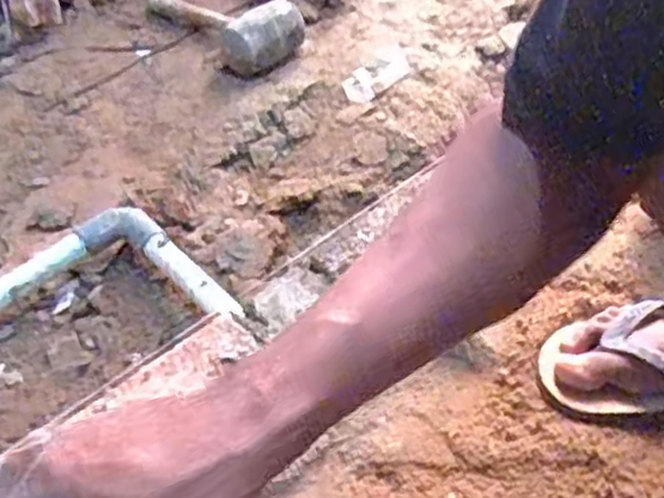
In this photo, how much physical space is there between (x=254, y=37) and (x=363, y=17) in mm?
223

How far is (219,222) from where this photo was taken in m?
0.820

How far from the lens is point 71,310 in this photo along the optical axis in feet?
2.436

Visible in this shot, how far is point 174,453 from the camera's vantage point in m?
0.307

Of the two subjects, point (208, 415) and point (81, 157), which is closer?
point (208, 415)

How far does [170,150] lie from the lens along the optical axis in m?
0.899

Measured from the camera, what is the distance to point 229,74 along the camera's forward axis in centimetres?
99.9

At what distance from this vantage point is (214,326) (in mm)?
658

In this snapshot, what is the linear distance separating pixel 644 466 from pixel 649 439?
2.4cm

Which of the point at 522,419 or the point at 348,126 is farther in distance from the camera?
the point at 348,126

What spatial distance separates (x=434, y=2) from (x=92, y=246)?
0.661 metres

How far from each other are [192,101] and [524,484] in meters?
0.598

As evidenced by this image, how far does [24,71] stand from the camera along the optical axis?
1003 mm

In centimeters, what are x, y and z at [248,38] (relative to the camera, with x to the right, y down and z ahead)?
(-10.1, -25.2, 92.6)

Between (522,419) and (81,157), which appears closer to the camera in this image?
(522,419)

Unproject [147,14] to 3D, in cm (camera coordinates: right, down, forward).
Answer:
(-26.6, -33.7, 110.7)

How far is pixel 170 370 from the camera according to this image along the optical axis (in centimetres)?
62.6

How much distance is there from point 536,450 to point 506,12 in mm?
702

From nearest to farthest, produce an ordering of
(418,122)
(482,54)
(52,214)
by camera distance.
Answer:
1. (52,214)
2. (418,122)
3. (482,54)

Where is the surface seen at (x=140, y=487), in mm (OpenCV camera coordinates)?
(-73, 90, 299)

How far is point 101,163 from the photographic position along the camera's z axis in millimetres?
879

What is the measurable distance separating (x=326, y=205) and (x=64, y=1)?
0.552 m

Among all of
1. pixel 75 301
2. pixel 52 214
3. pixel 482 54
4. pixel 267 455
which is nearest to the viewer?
pixel 267 455
